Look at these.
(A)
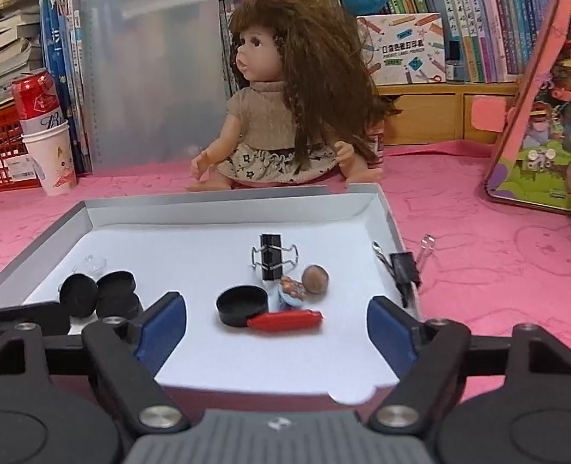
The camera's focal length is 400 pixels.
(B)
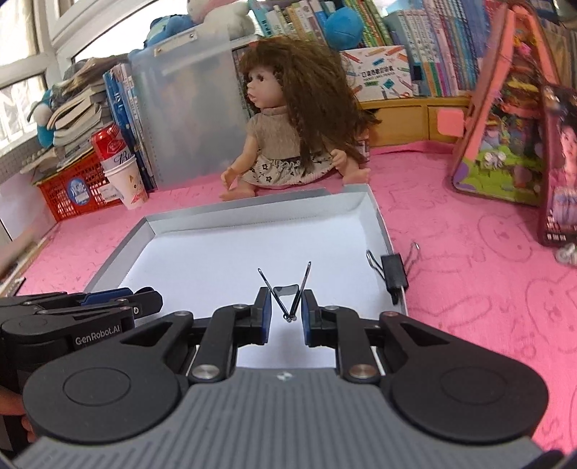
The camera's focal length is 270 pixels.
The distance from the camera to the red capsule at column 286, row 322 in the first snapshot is 24.4 cm.
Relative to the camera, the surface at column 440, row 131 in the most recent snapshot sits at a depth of 29.6 cm.
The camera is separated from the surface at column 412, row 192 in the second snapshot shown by 31.8 cm.
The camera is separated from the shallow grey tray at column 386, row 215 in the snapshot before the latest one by 31.5 cm.
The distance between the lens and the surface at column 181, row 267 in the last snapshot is 28.6 cm.
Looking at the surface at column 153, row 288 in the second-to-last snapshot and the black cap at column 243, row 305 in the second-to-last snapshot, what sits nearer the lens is the black cap at column 243, row 305 in the second-to-last snapshot.
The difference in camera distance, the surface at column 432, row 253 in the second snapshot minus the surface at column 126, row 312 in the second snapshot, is 8.8 cm.
